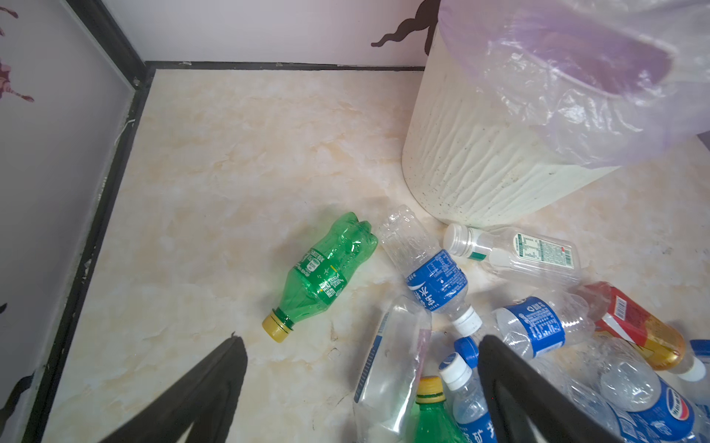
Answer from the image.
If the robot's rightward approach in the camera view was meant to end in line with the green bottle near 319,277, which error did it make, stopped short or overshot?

overshot

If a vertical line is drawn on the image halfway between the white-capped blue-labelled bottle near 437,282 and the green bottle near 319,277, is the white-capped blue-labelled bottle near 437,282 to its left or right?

right

